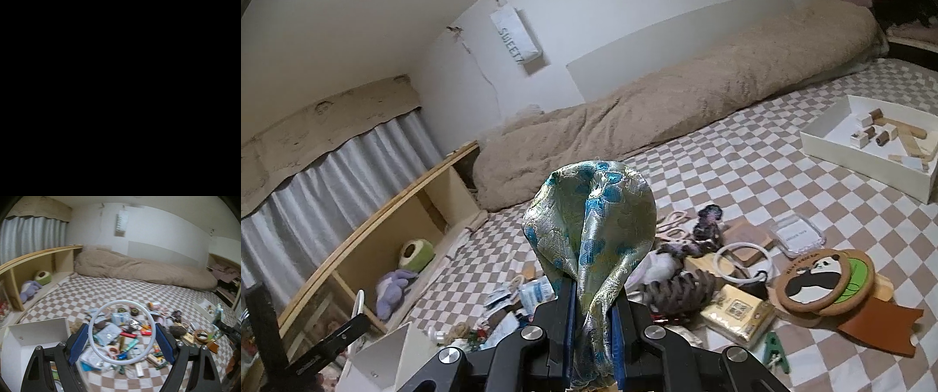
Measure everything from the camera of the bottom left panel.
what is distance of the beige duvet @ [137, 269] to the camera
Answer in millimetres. It's roughly 947 millimetres from the lens.
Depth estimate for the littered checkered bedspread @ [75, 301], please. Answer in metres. Around 0.526 metres.
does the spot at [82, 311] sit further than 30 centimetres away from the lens yes
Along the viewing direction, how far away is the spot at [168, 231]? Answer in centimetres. Somewhere near 93.7 centimetres.
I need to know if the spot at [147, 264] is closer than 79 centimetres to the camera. no
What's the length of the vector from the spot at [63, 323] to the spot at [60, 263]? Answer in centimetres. The distance is about 88.6 centimetres.
